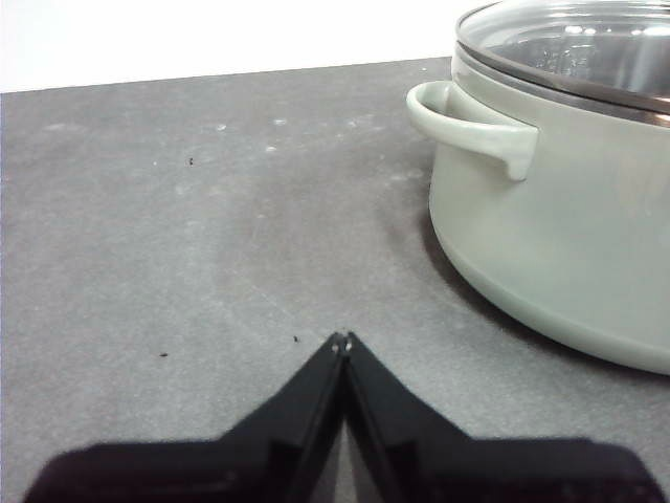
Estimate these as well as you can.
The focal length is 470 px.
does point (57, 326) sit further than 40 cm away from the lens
no
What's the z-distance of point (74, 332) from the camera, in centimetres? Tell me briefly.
27.7 cm or so.
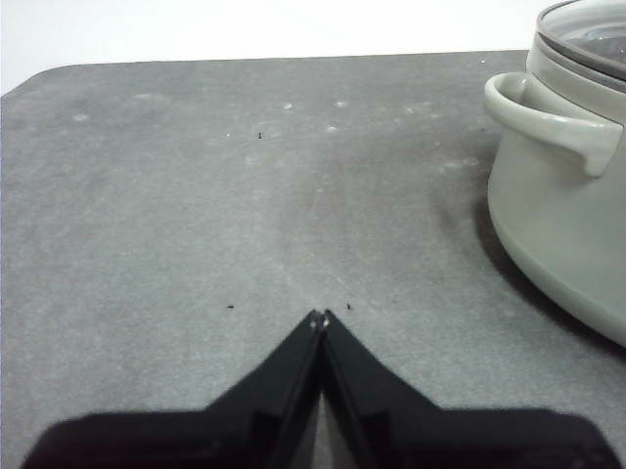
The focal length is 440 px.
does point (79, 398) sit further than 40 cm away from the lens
no
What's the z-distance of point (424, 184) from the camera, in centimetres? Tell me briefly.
38.2 cm or so.
